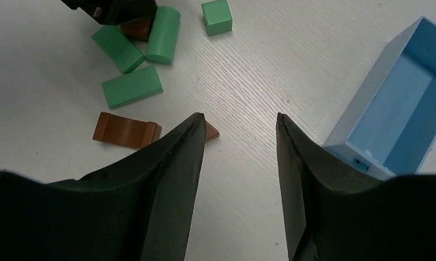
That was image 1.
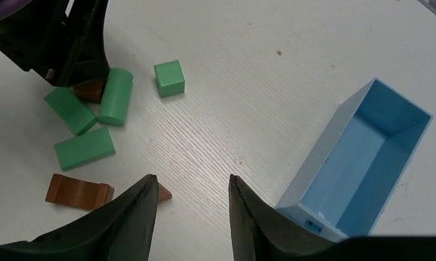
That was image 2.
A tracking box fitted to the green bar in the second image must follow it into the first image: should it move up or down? up
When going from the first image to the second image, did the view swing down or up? up
